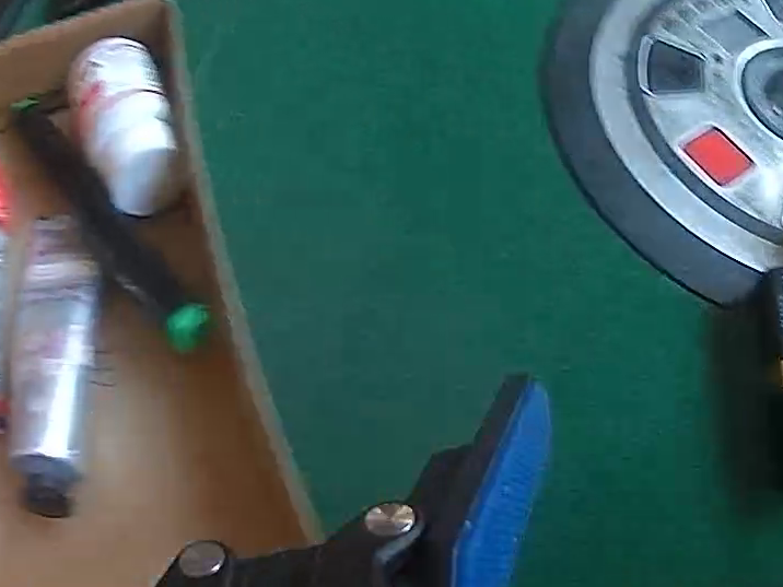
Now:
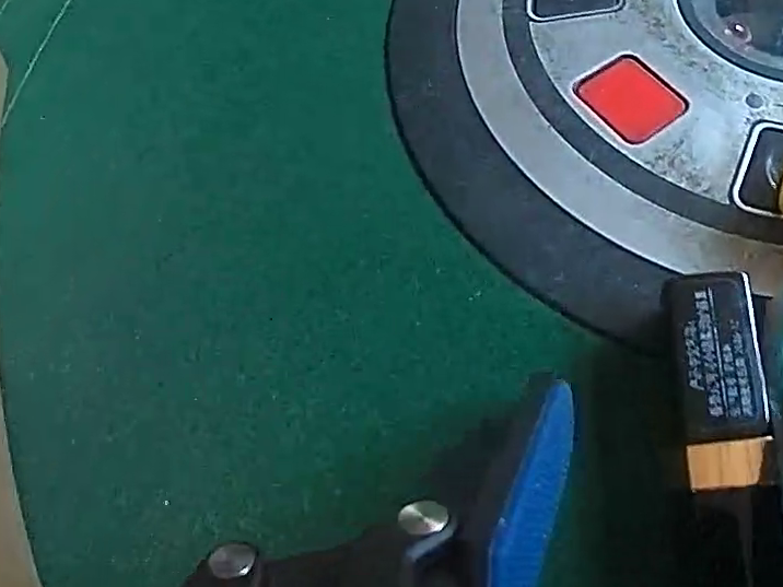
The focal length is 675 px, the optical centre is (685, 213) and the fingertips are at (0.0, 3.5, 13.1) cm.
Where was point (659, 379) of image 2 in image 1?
[753, 329]
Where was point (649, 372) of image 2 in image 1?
[745, 325]
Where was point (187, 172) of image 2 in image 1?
[392, 175]
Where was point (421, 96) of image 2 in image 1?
[575, 139]
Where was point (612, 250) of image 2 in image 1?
[714, 252]
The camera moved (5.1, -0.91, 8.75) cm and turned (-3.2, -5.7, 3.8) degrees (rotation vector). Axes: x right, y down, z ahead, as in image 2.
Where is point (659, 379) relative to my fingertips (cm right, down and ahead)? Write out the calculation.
Same point in image 1: (753, 329)
Lens distortion: small
Without the rotation = (753, 329) rotated by (3.2, 5.7, -3.8) degrees = (827, 285)
Shift in x = 827 − 659 = 168 px
Pixels from centre = 827 − 685 = 142 px
Depth = (focal length × move right − pixels from centre × move ahead) / shift = (675 × 5.1 − 142 × 8.75) / 168 = (3442.5 − 1242.5) / 168 = 2200 / 168 = 13.1 cm
Right of the camera = (x − centre x) × depth / focal length = (659 − 685) × 13.1 / 675 = -0.5 cm
Down from the camera = (y − centre y) × depth / focal length = (379 − 213) × 13.1 / 675 = 3.2 cm
Offset = (right, down, depth) − fingertips = (-0.5, 3.2, 13.1) − (0.0, 3.5, 13.1) = (-0.5, -0.3, 0.0) cm
Is that point where the fingertips would close? yes
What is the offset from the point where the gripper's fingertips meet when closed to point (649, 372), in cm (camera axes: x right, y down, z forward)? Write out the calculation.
Same point in image 1: (745, 325)
Lens distortion: small
Without the rotation = (745, 325) rotated by (3.2, 5.7, -3.8) degrees = (819, 281)
Shift in x = 819 − 649 = 170 px
Pixels from centre = 819 − 685 = 134 px
Depth = (focal length × move right − pixels from centre × move ahead) / shift = (675 × 5.1 − 134 × 8.75) / 170 = (3442.5 − 1172.5) / 170 = 2270 / 170 = 13.4 cm
Right of the camera = (x − centre x) × depth / focal length = (649 − 685) × 13.4 / 675 = -0.7 cm
Down from the camera = (y − centre y) × depth / focal length = (372 − 213) × 13.4 / 675 = 3.2 cm
Offset = (right, down, depth) − fingertips = (-0.7, 3.2, 13.4) − (0.0, 3.5, 13.1) = (-0.7, -0.3, 0.3) cm
Is that point where the fingertips would close? yes
